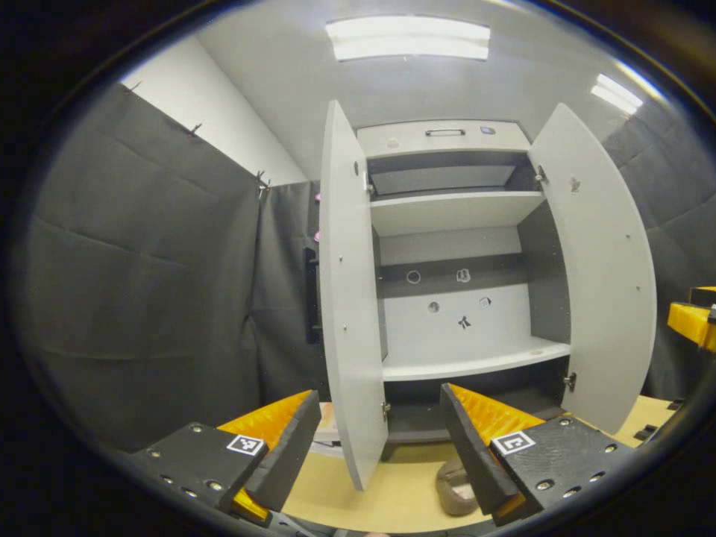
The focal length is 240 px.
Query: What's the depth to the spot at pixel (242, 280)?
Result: About 1126 millimeters.
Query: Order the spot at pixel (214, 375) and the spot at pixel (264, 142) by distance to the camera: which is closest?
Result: The spot at pixel (214, 375).
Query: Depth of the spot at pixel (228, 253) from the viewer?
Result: About 1064 millimeters.
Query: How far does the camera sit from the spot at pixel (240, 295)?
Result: About 1096 millimeters.
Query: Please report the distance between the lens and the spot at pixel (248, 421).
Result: About 95 millimeters.
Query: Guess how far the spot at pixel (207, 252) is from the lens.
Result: About 946 millimeters.
